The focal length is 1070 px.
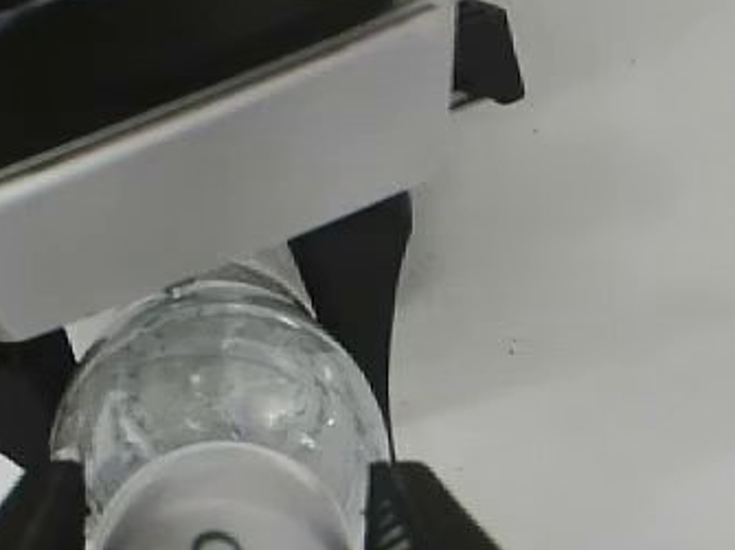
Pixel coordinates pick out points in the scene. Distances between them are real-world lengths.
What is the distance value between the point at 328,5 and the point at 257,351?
65 millimetres

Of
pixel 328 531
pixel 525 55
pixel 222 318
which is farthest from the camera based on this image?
pixel 525 55

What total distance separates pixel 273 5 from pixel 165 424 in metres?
0.07

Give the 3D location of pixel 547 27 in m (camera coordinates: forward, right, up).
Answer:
(0.287, 0.045, 0.063)

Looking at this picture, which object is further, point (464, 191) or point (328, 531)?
point (464, 191)

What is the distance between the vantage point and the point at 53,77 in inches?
4.74

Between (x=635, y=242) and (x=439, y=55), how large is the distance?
182 millimetres

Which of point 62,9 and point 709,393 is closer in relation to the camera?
point 62,9

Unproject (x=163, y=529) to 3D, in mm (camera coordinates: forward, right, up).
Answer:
(107, -21, -26)

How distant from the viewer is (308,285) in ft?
0.70

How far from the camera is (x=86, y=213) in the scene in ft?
0.39

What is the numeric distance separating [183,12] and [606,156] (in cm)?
18.7

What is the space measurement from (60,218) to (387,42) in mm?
41

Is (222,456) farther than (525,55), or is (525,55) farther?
(525,55)

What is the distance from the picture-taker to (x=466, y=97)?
0.727ft

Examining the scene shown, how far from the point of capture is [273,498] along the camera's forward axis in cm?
11.1

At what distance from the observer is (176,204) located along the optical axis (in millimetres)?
123

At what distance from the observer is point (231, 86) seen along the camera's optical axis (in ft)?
0.39

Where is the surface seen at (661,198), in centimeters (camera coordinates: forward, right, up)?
(29.5, 7.6, 2.0)

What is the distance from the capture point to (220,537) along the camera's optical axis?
10.8 cm

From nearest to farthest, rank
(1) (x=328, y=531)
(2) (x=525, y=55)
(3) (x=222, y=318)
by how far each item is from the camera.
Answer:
(1) (x=328, y=531) < (3) (x=222, y=318) < (2) (x=525, y=55)

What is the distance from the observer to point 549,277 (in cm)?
29.4

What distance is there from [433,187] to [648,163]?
0.06 meters
